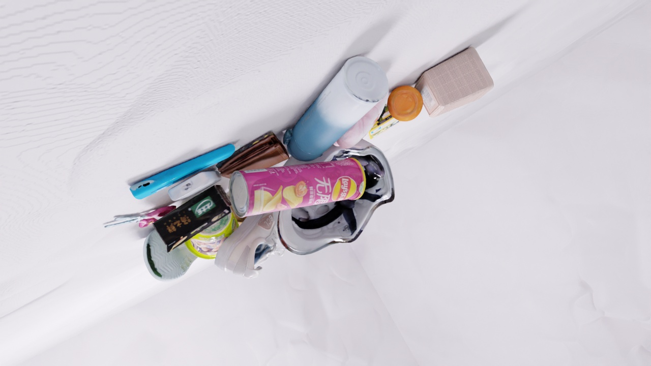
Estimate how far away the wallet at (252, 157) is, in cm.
73.9
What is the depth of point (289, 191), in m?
0.696
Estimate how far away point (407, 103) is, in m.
0.887
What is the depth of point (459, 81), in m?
0.860
